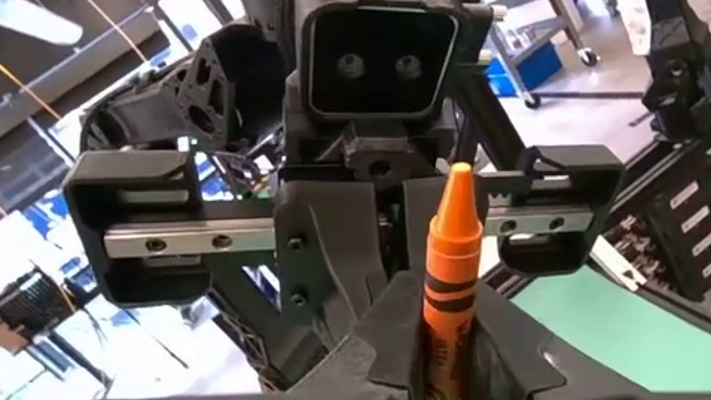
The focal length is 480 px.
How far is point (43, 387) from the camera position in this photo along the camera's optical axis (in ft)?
12.155

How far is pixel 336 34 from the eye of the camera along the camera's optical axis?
150mm

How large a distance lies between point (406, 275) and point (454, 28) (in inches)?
3.52

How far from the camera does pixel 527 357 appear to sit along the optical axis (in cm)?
6.5

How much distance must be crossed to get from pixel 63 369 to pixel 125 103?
4096 millimetres

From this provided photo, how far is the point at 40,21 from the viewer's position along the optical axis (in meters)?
3.324

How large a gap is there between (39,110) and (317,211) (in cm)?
418.3

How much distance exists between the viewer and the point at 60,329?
370.9 cm

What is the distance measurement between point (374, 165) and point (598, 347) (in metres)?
0.406

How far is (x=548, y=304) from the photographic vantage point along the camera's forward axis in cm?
55.0

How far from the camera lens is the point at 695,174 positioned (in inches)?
23.51

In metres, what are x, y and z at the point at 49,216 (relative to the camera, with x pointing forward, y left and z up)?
(3.698, 2.231, -0.123)

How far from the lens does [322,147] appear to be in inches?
6.91

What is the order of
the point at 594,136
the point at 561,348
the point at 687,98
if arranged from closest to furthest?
1. the point at 561,348
2. the point at 687,98
3. the point at 594,136

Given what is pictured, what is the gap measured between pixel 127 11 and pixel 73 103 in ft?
2.530

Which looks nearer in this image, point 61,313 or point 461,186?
point 461,186

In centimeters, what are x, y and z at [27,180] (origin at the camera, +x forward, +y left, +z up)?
(367.2, 236.6, 13.7)

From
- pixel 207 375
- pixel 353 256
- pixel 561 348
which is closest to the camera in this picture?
pixel 561 348

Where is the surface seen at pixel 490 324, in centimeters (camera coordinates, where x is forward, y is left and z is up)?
(7.6, -2.2, -2.0)

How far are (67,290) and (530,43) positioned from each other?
3918 mm

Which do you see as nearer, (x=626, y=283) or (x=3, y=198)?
(x=626, y=283)

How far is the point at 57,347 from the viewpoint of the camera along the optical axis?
145.54 inches
